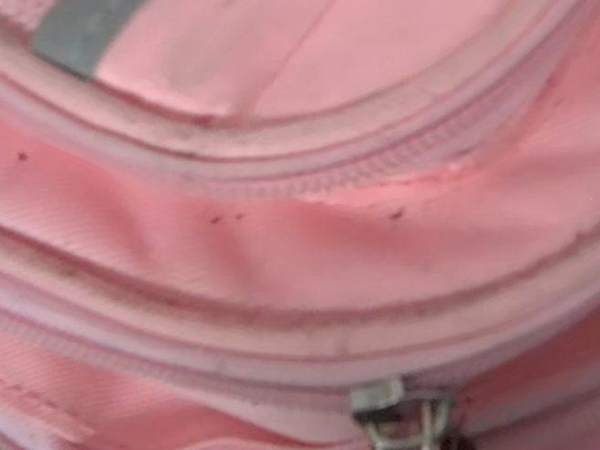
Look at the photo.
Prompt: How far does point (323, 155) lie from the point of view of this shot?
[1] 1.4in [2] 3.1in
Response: [2]

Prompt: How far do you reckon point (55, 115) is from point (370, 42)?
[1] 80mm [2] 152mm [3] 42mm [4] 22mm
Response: [3]

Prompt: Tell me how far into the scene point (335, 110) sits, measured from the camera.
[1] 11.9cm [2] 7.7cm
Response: [2]

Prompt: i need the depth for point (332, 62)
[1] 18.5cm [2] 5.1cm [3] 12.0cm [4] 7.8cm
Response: [4]

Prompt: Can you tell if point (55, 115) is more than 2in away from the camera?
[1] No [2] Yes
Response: [2]

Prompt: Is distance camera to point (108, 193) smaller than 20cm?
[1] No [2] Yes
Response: [2]

